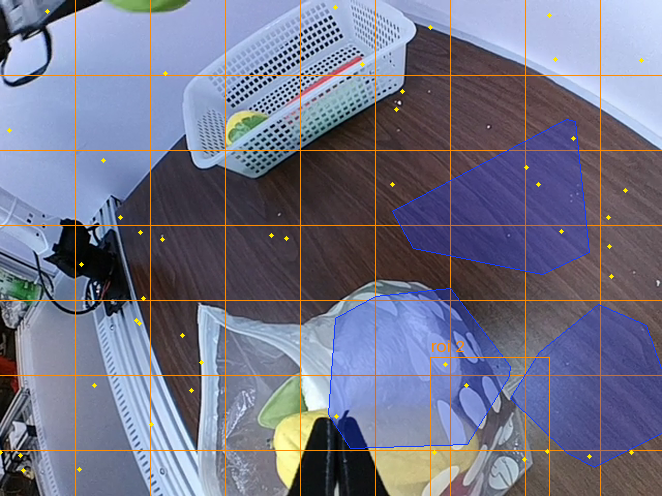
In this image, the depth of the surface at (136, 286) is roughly 55.0 cm.
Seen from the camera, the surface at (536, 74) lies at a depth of 40.9 cm.
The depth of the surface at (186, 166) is 62.2 cm.
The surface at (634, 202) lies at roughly 29.6 cm from the camera.
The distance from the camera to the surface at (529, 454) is 25.5 cm.
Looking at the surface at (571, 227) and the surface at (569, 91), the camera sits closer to the surface at (571, 227).
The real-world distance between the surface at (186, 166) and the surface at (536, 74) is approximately 62.1 cm.
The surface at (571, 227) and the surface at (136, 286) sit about 65.6 cm from each other.
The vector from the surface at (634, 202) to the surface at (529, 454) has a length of 29.5 cm.
